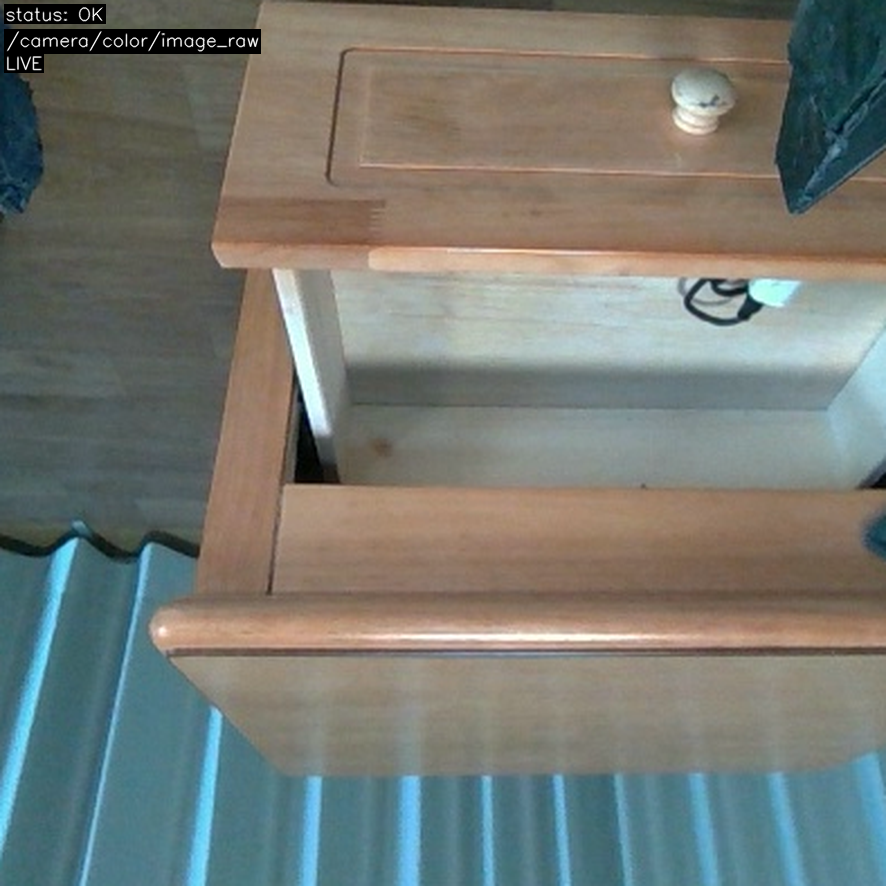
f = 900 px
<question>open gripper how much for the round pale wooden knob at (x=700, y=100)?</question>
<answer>About 0.023 m across.</answer>
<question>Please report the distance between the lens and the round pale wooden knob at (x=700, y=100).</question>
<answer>Looks like 0.343 m.</answer>
